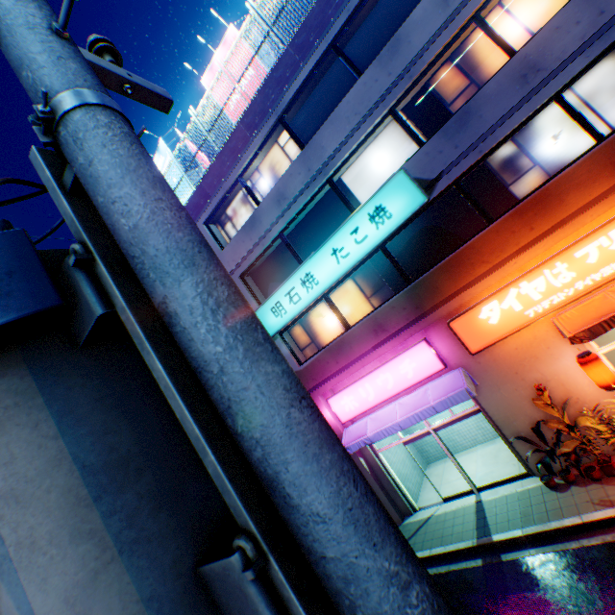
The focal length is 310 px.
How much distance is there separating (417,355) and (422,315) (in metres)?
1.35

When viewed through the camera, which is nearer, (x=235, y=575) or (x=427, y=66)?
(x=235, y=575)

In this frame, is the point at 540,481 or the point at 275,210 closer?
the point at 540,481

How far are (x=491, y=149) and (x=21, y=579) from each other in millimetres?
10615

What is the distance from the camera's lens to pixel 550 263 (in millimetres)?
8031

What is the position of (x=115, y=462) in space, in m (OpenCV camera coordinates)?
(-0.57, 0.46, 0.91)

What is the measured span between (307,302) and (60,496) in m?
10.8

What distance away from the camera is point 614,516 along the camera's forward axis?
675 centimetres

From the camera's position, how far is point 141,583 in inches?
32.1

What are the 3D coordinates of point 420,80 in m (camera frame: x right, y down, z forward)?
(3.32, -6.68, 9.04)

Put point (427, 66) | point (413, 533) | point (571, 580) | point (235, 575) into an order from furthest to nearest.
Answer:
point (413, 533) → point (427, 66) → point (571, 580) → point (235, 575)

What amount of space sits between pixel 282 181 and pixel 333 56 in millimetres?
4286

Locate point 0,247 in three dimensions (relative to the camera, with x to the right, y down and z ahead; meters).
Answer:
(-0.90, -0.18, 0.90)

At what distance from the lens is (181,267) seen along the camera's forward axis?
73cm

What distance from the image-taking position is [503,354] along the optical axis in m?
9.04

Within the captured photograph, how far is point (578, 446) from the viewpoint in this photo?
26.3 ft

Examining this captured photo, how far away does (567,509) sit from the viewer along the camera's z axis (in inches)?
298

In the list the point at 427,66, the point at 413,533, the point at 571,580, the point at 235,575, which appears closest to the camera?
the point at 235,575

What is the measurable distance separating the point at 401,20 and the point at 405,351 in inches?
401

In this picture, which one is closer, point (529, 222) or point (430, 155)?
point (529, 222)

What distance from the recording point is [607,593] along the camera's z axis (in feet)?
19.0

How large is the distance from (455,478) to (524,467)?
115 inches

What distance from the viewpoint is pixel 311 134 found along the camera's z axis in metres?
11.2
